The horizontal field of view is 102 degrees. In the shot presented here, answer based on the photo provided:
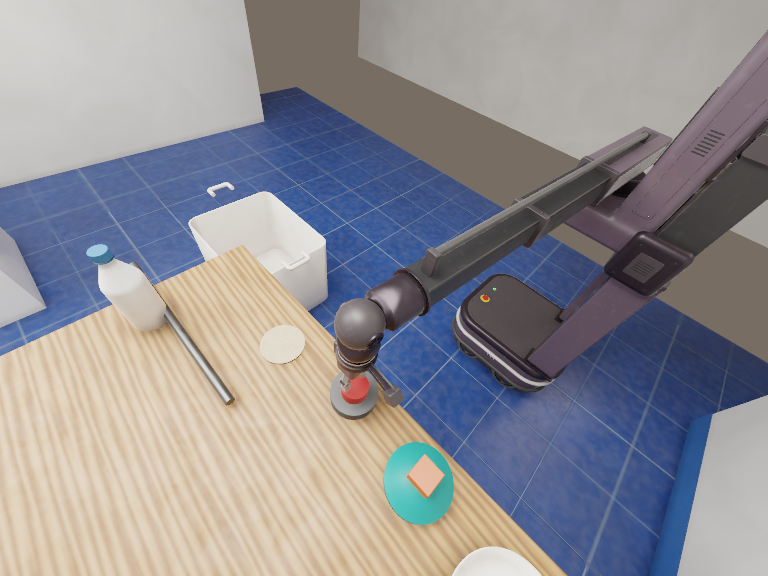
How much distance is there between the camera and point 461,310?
160.7 centimetres

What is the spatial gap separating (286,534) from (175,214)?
7.496ft

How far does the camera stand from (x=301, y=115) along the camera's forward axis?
3341 mm

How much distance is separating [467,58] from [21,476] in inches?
186.02

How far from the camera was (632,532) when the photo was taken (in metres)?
1.297

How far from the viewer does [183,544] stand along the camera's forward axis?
489 millimetres

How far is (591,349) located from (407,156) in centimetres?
227.2

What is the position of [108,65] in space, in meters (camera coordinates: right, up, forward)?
(-1.890, 1.527, 2.144)

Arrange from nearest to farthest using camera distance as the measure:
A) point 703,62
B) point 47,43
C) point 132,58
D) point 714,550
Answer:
point 714,550 < point 47,43 < point 132,58 < point 703,62

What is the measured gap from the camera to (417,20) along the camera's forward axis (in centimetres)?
392.9

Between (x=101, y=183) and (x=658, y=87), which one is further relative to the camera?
(x=658, y=87)

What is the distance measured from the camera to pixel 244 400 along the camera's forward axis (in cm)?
63.4

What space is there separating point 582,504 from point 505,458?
346 millimetres

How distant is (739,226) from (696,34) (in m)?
1.675

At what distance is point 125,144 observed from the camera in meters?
2.472

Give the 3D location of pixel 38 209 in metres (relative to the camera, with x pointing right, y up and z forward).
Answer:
(-2.260, 0.514, 2.044)

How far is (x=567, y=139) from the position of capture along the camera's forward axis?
3440 mm

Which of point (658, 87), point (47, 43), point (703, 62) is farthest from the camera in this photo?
point (658, 87)

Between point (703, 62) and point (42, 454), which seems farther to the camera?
point (703, 62)

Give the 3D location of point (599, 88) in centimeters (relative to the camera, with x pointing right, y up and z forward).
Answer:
(209.6, 194.1, 303.9)

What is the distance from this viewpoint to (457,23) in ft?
11.902

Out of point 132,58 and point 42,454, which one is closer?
point 42,454

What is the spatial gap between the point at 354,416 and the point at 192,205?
2.257 metres
